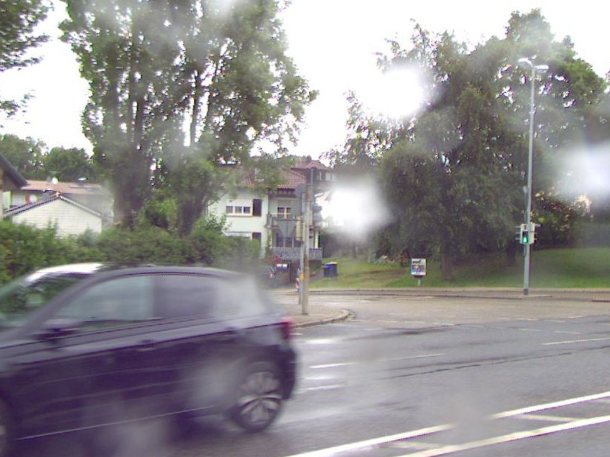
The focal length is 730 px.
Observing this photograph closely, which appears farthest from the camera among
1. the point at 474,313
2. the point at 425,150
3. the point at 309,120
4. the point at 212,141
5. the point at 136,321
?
the point at 425,150

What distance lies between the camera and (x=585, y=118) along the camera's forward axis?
51.4 meters

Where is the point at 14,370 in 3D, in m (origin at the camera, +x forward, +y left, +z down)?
(4.84, 2.02, 0.95)

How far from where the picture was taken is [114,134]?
52.1ft

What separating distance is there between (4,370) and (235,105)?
40.8ft

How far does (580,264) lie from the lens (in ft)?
174

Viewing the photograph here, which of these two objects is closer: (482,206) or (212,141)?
(212,141)

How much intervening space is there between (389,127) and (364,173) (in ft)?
19.9

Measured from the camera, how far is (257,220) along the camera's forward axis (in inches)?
2447

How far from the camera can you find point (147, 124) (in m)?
16.9

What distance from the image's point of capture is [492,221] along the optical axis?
46.1 meters

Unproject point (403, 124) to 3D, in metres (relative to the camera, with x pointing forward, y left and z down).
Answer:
(47.45, -6.09, -6.33)

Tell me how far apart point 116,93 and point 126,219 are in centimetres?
298

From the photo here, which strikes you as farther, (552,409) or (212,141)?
(212,141)

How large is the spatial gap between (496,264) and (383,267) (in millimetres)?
8147

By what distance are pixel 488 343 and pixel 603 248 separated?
50655mm

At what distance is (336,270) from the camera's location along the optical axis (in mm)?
57252

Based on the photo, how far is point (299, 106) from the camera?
21.8 metres

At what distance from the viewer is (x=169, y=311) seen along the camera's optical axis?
6.28 m

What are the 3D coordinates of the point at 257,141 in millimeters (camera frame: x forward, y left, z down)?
(20239, 1349, -2310)

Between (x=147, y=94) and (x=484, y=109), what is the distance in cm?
3374

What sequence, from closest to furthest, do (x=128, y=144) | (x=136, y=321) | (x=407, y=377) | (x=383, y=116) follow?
(x=136, y=321) → (x=407, y=377) → (x=128, y=144) → (x=383, y=116)

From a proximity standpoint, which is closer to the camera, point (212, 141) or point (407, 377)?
point (407, 377)
